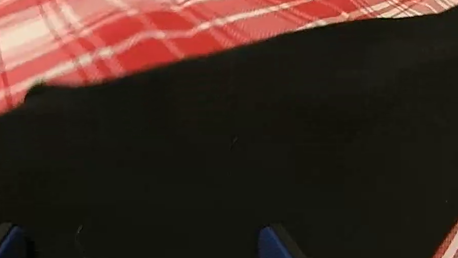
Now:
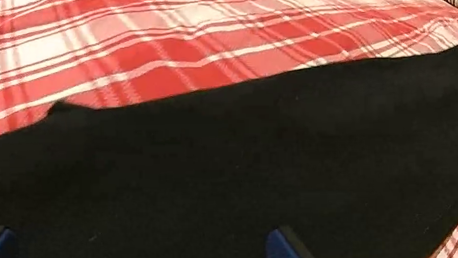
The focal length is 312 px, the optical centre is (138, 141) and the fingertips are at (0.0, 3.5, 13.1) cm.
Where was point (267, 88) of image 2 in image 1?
[260, 55]
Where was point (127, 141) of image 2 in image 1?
[110, 118]
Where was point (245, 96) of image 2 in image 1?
[237, 65]
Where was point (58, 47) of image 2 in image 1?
[39, 31]
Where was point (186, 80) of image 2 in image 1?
[175, 49]
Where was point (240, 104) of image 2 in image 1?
[233, 73]
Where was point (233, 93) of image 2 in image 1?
[225, 60]
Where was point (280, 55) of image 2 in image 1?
[276, 19]
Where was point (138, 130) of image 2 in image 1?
[122, 105]
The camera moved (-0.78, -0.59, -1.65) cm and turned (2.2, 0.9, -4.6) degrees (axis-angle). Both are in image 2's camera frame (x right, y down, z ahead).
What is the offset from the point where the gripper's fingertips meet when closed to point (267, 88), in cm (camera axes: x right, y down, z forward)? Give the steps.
Same point in image 1: (260, 55)
Lens distortion: too large to triangulate
Depth ≈ 18.2 cm
Right of the camera ≈ 8.0 cm
Down from the camera ≈ -3.3 cm
From the fingertips = (right, down, depth) - fingertips = (8.0, -3.3, 18.2) - (0.0, 3.5, 13.1) = (8.0, -6.8, 5.1) cm
Would closing now pinch that exact spot? no
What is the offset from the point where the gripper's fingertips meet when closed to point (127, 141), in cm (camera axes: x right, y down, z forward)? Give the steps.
Same point in image 1: (110, 118)
Lens distortion: small
Without the rotation = (110, 118) rotated by (-2.2, -0.9, 4.6) degrees = (107, 128)
Parallax in x = 107 - 127 = -20 px
Pixels from centre = 107 - 138 = -31 px
Depth = (focal length * move right - pixels from centre * move ahead) / parallax = (312 * (-0.78) - (-31) * (-1.65)) / (-20) = (-243.36 - 51.15) / (-20) = -294.51 / (-20) = 14.7 cm
Right of the camera = (x - centre x) * depth / focal length = (127 - 138) * 14.7 / 312 = -0.5 cm
Down from the camera = (y - centre y) * depth / focal length = (141 - 141) * 14.7 / 312 = 0.0 cm
From the fingertips = (right, down, depth) - fingertips = (-0.5, 0.0, 14.7) - (0.0, 3.5, 13.1) = (-0.5, -3.5, 1.6) cm
Would closing now pinch that exact spot? no
